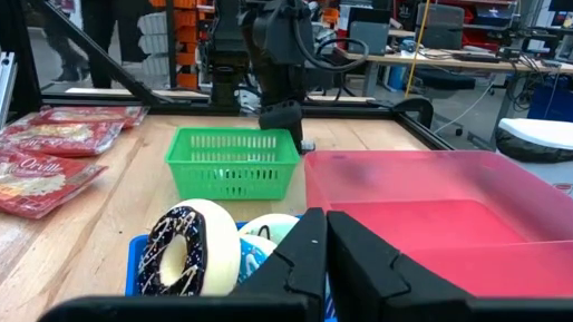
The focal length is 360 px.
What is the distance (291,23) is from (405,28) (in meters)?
3.023

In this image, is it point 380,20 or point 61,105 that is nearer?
point 61,105

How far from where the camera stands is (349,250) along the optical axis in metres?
0.075

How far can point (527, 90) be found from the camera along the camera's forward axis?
315.3 centimetres

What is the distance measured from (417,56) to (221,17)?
80.11 inches

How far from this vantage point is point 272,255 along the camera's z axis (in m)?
0.073

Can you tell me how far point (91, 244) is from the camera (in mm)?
347

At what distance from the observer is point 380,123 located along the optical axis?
77.2 centimetres

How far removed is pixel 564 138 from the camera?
1594 millimetres

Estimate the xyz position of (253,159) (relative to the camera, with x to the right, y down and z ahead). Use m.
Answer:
(-0.047, -0.002, 0.517)

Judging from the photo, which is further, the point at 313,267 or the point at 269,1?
the point at 269,1

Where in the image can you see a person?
(97, 2)

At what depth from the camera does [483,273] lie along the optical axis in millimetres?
287

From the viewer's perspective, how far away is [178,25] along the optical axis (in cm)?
275.5

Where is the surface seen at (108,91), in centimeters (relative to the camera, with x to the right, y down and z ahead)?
(-38.1, -14.8, 77.1)

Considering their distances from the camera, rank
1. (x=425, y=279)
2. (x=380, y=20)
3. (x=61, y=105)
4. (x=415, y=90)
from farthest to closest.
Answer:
(x=415, y=90), (x=380, y=20), (x=61, y=105), (x=425, y=279)

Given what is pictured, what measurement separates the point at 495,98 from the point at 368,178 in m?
3.956

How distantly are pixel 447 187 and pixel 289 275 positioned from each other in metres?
0.456
